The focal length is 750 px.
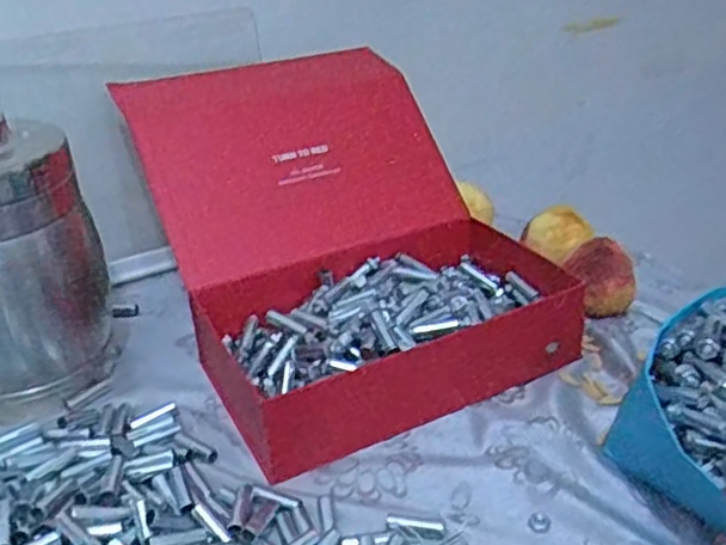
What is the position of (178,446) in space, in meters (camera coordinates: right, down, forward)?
(-0.142, 0.134, 0.576)

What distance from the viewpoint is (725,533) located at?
475mm

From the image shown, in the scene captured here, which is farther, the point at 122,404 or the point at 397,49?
the point at 397,49

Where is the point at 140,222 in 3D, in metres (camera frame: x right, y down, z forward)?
(-0.252, -0.056, 0.850)

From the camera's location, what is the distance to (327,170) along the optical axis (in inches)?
28.97

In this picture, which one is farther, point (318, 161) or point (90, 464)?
point (318, 161)

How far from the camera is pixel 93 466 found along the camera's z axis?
0.554 m

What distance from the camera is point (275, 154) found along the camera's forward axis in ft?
2.411

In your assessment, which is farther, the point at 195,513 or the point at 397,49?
the point at 397,49

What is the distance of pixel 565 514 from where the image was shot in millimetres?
510

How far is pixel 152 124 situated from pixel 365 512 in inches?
15.89

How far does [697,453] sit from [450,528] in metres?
0.165

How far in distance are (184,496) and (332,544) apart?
0.110 m

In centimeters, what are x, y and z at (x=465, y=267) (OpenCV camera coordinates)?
(10.1, -0.5, 73.2)

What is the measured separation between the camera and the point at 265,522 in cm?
50.4

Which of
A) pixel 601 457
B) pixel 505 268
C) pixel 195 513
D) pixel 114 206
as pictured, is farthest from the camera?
pixel 114 206

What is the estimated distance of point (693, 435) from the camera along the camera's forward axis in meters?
0.463

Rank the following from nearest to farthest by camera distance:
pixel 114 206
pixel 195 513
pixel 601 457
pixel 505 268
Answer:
pixel 195 513 < pixel 601 457 < pixel 505 268 < pixel 114 206

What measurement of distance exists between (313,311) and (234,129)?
20.7 centimetres

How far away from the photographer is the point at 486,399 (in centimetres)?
63.5

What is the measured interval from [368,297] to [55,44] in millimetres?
423

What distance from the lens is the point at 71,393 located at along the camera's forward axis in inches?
25.49

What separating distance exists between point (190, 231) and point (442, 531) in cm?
34.4
